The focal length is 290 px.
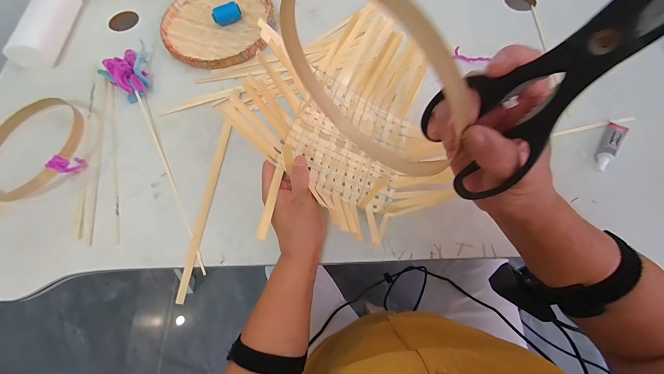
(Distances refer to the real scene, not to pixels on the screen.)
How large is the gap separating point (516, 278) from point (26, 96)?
31.50 inches

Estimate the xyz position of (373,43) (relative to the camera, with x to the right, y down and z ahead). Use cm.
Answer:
(5.7, -19.8, 40.0)

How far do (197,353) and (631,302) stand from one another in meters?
1.137

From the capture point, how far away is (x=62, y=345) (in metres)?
1.016

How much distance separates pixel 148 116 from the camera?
49.1cm

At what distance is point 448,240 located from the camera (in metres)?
0.391

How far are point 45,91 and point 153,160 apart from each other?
10.37 inches

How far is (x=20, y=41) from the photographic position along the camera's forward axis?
1.680 ft

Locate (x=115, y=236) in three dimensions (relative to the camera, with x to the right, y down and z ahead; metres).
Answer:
(-0.308, 0.070, 0.414)

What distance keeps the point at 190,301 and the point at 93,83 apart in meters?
0.800

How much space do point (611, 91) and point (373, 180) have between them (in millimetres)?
386

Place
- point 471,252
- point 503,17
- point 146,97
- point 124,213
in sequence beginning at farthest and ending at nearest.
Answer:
point 503,17
point 146,97
point 124,213
point 471,252

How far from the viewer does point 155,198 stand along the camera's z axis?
0.432m

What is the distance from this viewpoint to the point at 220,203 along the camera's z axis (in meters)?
0.424

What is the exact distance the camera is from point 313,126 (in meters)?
0.399

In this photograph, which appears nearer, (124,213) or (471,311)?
(124,213)

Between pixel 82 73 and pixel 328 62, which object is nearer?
pixel 328 62

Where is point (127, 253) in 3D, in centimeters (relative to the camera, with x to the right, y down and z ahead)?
(-28.3, 9.3, 40.2)

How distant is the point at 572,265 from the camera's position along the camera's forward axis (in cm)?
25.6

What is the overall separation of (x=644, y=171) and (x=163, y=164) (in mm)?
706

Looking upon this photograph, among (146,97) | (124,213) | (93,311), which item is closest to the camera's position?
(124,213)

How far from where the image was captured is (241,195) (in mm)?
426

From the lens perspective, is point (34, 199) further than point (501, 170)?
Yes
